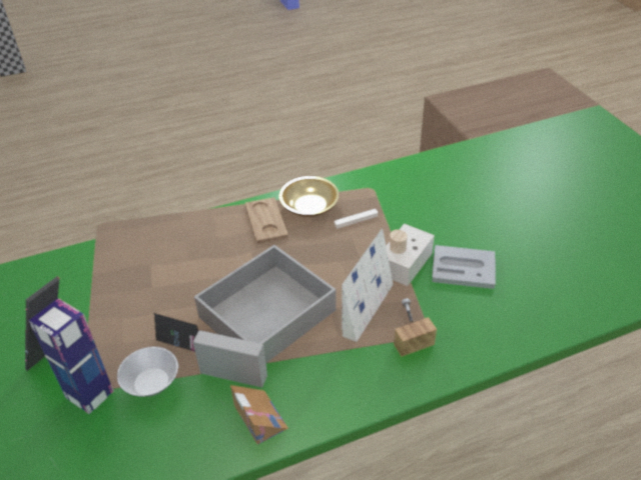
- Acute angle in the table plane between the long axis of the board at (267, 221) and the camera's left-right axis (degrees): 75°
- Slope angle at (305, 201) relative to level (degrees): 0°
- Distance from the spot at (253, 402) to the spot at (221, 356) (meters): 0.081 m
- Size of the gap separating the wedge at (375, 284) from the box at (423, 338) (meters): 0.054 m
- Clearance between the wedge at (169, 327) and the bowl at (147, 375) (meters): 0.041 m
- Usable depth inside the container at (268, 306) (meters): 0.045 m
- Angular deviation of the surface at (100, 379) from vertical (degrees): 0°
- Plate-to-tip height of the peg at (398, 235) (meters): 0.029 m
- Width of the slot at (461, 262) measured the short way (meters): 0.022 m
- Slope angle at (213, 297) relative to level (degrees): 90°
